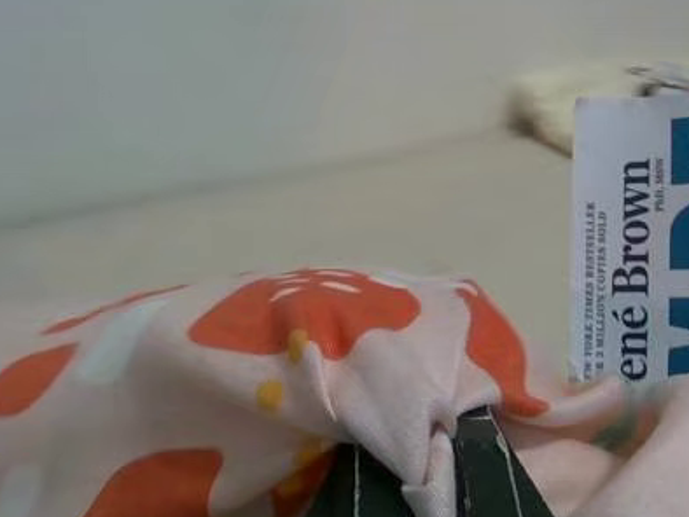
Depth reading at the surface at (326, 145) in metres? Leave out the unit.
=> 0.912
What distance is the surface at (681, 514) from the camera at in metres? Leave out the unit.
=> 0.100
Work out which of the surface at (83, 381) and the surface at (630, 226) is closer to the camera.
=> surface at (83, 381)
